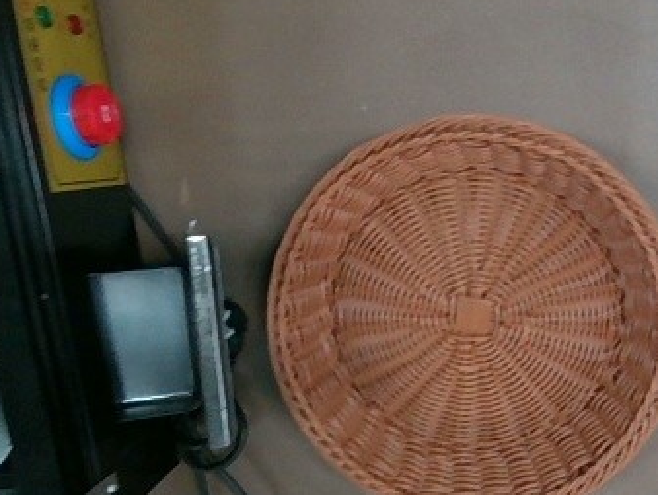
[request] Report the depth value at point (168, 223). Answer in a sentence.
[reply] The depth of point (168, 223) is 620 mm.
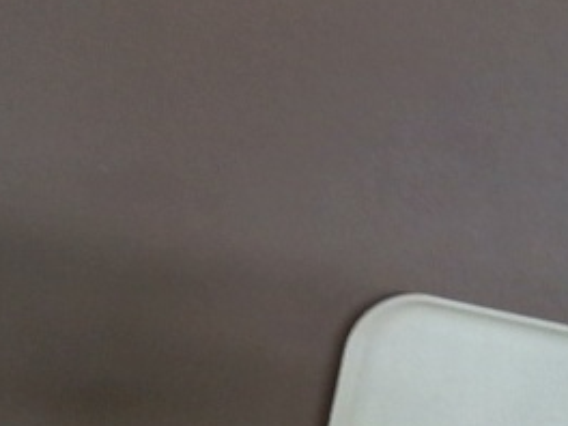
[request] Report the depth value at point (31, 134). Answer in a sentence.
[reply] The depth of point (31, 134) is 414 mm.
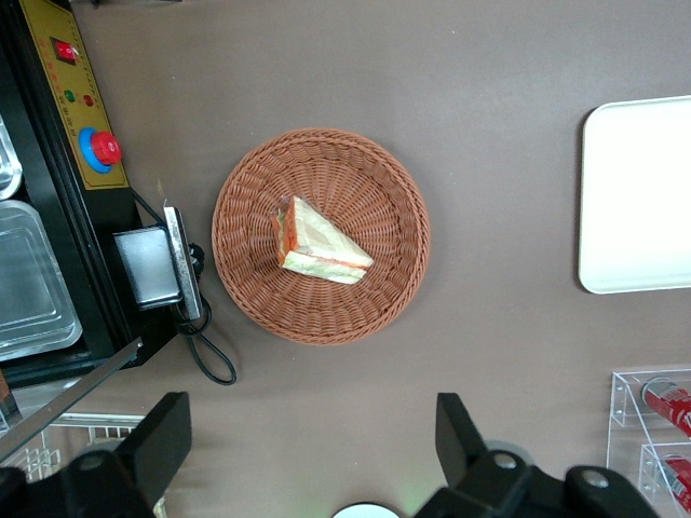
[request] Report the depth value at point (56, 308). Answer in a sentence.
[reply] The depth of point (56, 308) is 541 mm.
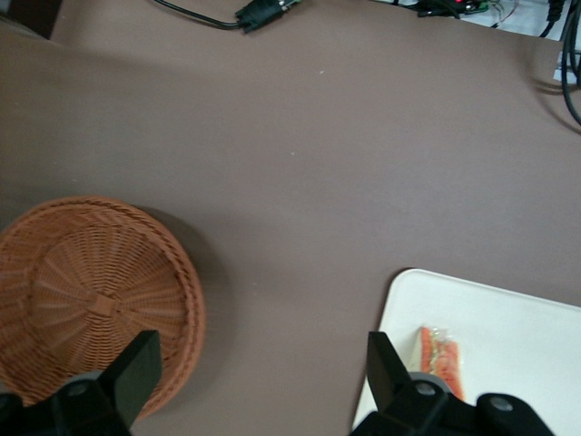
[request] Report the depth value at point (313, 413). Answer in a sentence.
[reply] The depth of point (313, 413) is 490 mm.
